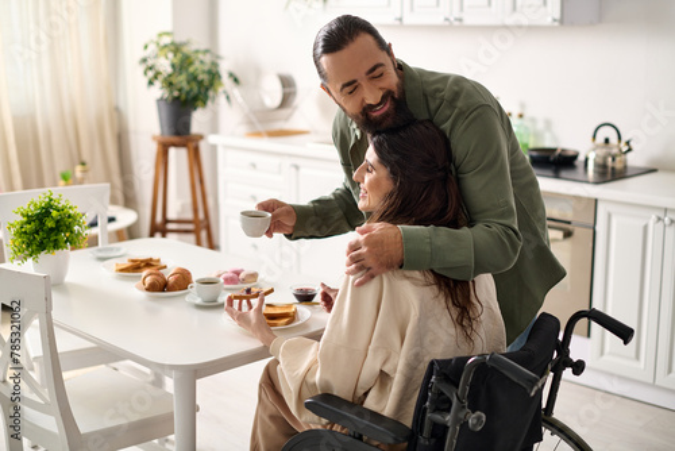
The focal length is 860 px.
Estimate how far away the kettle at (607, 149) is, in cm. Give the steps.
Edges: (608, 122), (608, 171)
Physical size ≈ 20.2 cm
Apparent size = 171 - 122 = 49 px
Distance from the camera = focal length · physical size / apparent size = 860 · 20.2 / 49 = 354.5 cm
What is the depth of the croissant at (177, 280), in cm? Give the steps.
Edges: (166, 279), (192, 279)
Physical size ≈ 7.4 cm
Apparent size = 192 - 166 = 26 px
Distance from the camera = focal length · physical size / apparent size = 860 · 7.4 / 26 = 244.8 cm
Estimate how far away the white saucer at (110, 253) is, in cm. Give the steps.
Edges: (92, 254), (125, 250)
Physical size ≈ 11.1 cm
Apparent size = √((125 - 92)² + (254 - 250)²) = 33 px
Distance from the camera = focal length · physical size / apparent size = 860 · 11.1 / 33 = 289.3 cm
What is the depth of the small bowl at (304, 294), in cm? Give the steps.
Edges: (292, 293), (317, 293)
Physical size ≈ 6.9 cm
Apparent size = 317 - 292 = 25 px
Distance from the camera = focal length · physical size / apparent size = 860 · 6.9 / 25 = 237.4 cm
